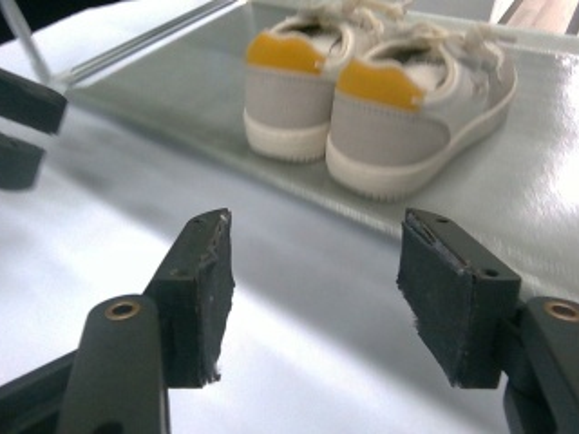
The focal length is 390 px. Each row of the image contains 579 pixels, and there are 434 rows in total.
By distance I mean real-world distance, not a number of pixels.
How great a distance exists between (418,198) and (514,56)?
0.599ft

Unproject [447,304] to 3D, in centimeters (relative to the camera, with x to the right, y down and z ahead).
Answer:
(3.1, 1.7, 7.8)

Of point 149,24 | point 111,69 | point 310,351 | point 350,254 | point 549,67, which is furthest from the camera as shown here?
point 149,24

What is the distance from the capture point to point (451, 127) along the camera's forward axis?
0.200 m

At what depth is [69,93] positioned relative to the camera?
0.319m

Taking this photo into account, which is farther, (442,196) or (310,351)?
(442,196)

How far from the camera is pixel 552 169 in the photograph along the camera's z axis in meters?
0.221

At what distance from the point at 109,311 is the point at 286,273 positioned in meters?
0.130

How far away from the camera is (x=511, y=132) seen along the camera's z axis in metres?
0.246

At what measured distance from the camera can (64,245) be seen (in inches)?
8.34

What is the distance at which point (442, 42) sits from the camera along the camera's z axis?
20.7 cm

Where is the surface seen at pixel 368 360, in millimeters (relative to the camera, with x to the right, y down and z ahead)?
(31, 57, 157)

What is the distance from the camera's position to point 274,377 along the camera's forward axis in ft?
0.510

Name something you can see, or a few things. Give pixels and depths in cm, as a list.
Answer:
- shoes [371, 100]: 18.6 cm

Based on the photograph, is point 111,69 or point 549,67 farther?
point 111,69

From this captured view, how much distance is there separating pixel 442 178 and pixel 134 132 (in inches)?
8.20

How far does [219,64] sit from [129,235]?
0.192m

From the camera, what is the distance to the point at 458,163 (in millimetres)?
230
